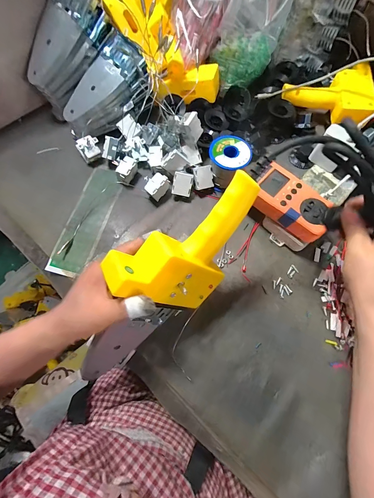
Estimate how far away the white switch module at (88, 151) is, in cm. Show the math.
Edge pixels: (83, 137), (96, 161)
Real size ≈ 4.7 cm
Size in pixels = √((96 − 83)² + (161 − 137)²) = 27 px
Focal length ≈ 240 px
Depth = focal length × real size / size in pixels = 240 × 4.7 / 27 = 41.8 cm
